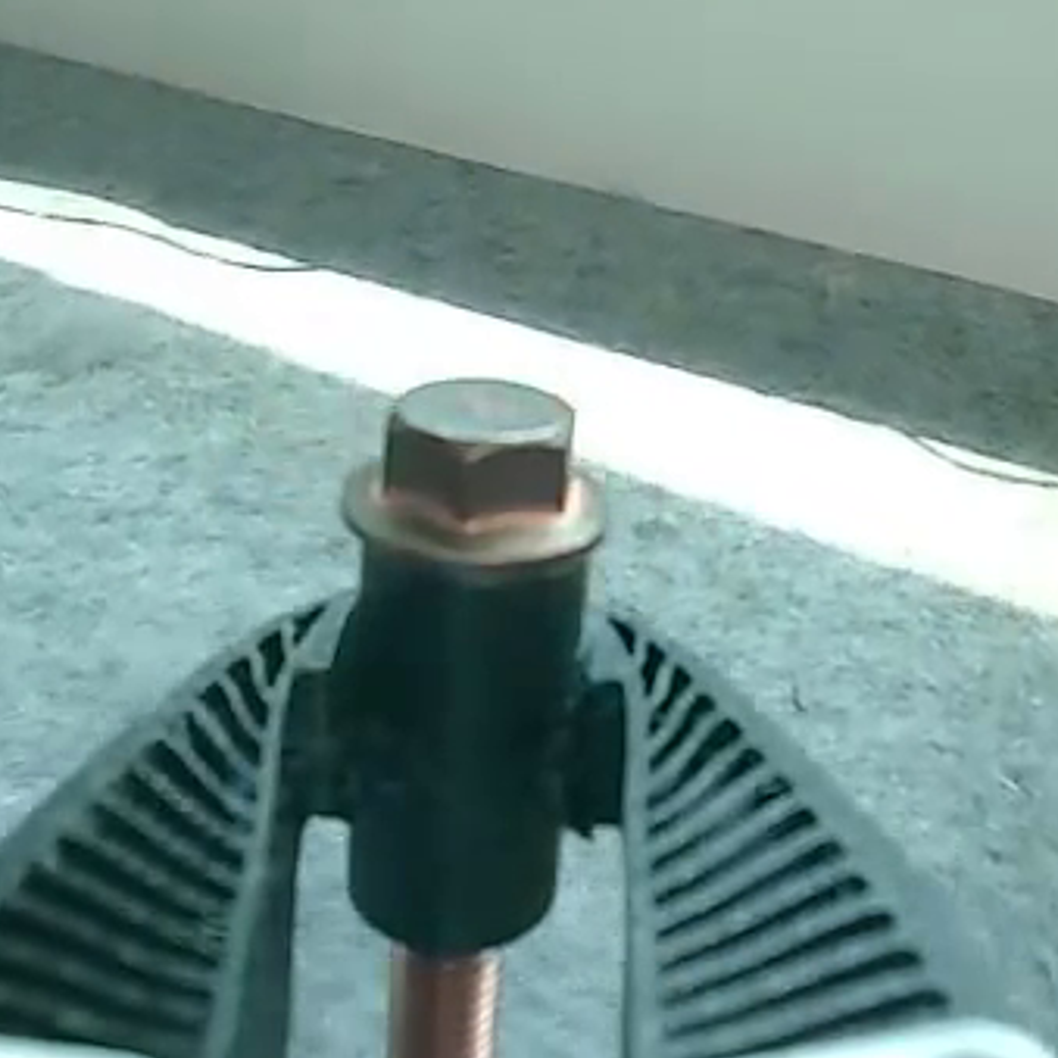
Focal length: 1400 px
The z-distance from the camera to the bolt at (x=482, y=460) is 10.5 centimeters.
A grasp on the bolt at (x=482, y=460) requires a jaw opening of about 1.4 centimeters.
